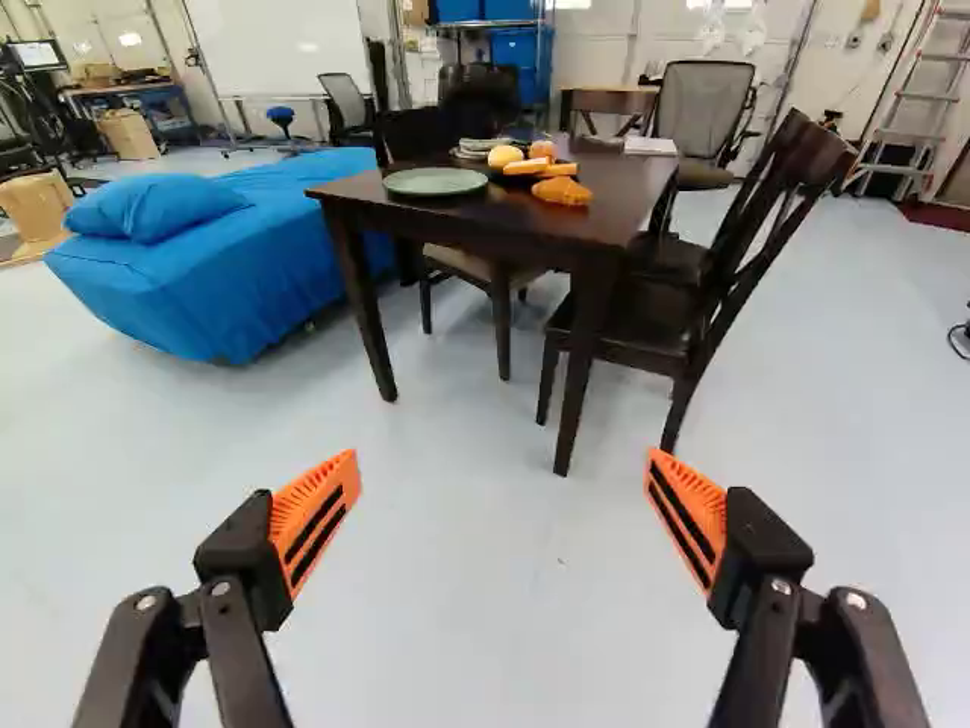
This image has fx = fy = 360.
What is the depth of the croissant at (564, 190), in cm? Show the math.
True span: about 12.9 cm
Opposite edges: (533, 185), (591, 195)
Span in pixels = sqrt((591 - 533)^2 + (195 - 185)^2) = 59 px
Distance from the camera = focal length * true span / span in pixels = 360 * 12.9 / 59 = 78.7 cm
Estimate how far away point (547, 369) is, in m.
1.086
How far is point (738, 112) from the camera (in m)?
1.911
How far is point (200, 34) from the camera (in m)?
3.861
